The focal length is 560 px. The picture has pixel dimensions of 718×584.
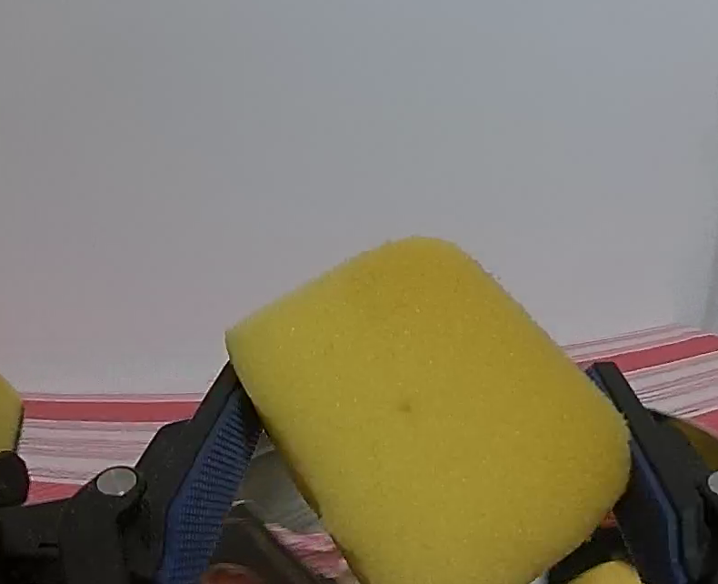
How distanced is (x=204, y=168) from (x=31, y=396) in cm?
29.6

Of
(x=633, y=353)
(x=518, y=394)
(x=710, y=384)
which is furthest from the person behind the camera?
(x=633, y=353)

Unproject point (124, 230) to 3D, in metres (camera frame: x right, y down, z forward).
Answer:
(-0.217, -0.051, 0.485)

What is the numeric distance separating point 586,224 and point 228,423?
0.546 m

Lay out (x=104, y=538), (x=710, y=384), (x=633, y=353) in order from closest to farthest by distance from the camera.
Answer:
(x=104, y=538) < (x=710, y=384) < (x=633, y=353)

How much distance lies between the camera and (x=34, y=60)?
0.434 metres

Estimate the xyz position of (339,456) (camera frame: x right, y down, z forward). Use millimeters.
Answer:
(-4, 27, 88)

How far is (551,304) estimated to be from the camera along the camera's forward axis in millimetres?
574

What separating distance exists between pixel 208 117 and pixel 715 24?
0.628m

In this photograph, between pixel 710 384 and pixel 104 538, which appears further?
pixel 710 384

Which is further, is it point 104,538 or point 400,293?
point 400,293

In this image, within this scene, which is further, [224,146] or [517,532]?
[224,146]

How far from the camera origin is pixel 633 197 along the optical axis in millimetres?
572

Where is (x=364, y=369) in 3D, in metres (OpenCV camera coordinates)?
(0.001, 0.013, 0.096)

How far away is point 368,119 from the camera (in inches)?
19.91

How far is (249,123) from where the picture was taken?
48.7cm

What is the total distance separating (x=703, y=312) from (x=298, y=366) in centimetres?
68.4

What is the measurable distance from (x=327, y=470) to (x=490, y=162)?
0.492 meters

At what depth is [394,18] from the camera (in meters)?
0.491

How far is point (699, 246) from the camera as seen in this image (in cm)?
60.1

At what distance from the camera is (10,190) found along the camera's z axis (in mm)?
456

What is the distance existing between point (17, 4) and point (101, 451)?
16.34 inches

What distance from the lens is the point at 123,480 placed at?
0.079 meters
